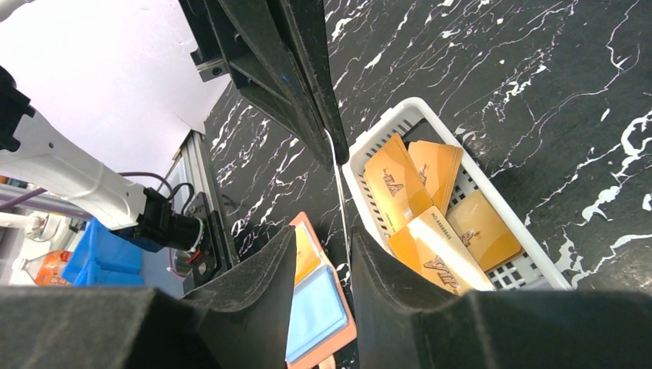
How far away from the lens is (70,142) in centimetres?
40.4

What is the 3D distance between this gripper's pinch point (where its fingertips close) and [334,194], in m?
0.261

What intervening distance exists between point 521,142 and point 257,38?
9.22 inches

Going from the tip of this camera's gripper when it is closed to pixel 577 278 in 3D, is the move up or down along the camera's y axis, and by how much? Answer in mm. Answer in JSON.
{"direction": "down", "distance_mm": 42}

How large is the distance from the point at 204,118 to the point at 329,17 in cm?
41.6

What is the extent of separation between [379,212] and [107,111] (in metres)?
0.680

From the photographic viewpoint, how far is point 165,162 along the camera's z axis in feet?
2.777

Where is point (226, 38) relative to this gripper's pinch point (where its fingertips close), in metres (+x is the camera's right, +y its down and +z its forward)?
(-0.049, -0.095, 0.019)

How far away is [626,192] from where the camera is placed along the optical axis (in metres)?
0.218

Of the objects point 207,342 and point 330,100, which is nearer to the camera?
point 207,342

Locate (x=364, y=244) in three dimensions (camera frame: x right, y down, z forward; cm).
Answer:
(1.3, 2.0, 11.6)

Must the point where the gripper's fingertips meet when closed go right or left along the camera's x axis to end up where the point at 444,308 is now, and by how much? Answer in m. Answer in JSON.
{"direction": "right", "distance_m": 0.017}

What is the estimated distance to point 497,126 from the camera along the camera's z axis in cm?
29.4

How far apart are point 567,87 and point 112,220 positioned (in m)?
0.562

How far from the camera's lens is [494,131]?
294 millimetres

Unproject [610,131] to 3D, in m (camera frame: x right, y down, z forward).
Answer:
(0.202, -0.040, 0.235)

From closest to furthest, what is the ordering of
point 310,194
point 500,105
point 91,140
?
point 500,105 → point 310,194 → point 91,140

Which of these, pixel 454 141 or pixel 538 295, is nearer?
pixel 538 295

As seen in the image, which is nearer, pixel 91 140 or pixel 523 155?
pixel 523 155

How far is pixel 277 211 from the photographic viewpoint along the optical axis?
1.576 ft

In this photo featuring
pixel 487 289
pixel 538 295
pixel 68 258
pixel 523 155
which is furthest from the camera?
pixel 68 258

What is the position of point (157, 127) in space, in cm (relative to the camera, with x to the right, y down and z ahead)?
(-39.9, -14.3, 78.0)

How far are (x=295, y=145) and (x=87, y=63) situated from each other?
481mm

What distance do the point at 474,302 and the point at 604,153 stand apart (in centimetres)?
26.9

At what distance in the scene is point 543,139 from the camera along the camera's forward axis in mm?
264

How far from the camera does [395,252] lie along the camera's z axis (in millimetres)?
290

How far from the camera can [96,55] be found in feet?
2.108
